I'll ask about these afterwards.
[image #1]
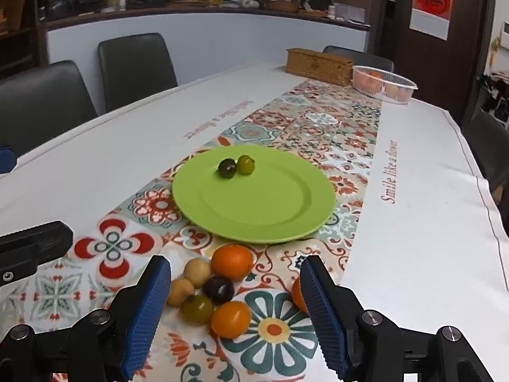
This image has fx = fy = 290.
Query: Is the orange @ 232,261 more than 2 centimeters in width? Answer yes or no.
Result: Yes
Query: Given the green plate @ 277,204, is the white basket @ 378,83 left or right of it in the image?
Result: Right
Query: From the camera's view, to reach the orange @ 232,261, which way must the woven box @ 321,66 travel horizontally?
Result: Left
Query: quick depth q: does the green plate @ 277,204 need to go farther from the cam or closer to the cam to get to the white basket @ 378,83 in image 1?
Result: Farther
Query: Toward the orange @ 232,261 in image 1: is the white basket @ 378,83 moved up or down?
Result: Down
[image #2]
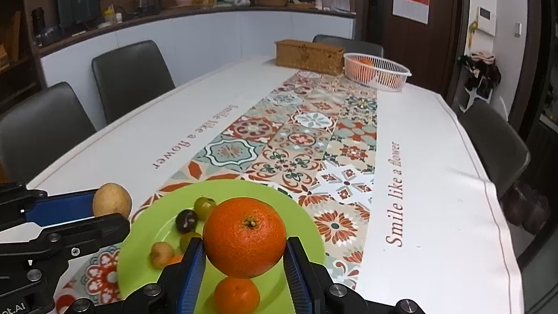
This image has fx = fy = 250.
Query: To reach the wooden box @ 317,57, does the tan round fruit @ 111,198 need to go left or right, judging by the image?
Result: Right
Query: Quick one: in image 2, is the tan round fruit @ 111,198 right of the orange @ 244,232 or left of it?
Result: Left
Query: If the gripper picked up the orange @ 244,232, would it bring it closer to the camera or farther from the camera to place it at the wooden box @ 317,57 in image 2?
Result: Farther
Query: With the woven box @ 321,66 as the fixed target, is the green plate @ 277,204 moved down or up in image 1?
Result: Up
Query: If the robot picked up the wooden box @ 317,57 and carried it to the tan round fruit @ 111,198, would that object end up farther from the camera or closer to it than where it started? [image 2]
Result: Closer
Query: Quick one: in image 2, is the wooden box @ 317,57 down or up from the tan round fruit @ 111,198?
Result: Up
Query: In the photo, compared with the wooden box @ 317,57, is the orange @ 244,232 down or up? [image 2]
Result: Down
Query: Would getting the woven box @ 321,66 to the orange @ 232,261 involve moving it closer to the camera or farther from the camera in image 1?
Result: Closer
